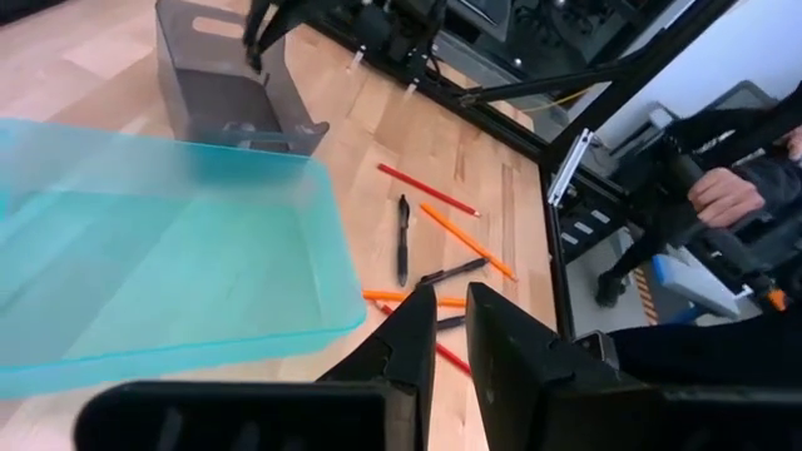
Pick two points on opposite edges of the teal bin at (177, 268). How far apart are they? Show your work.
Real size ≈ 18.8 cm
Edges: (182, 143), (182, 370)
Apparent size = 370 - 143 = 227 px
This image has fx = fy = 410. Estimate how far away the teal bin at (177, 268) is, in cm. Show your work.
Distance = focal length × real size / apparent size = 410 × 18.8 / 227 = 34.0 cm
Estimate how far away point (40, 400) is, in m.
0.26
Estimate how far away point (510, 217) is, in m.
0.66
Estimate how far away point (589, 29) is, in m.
2.87
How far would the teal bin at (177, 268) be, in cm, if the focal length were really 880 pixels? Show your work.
Distance = focal length × real size / apparent size = 880 × 18.8 / 227 = 72.9 cm
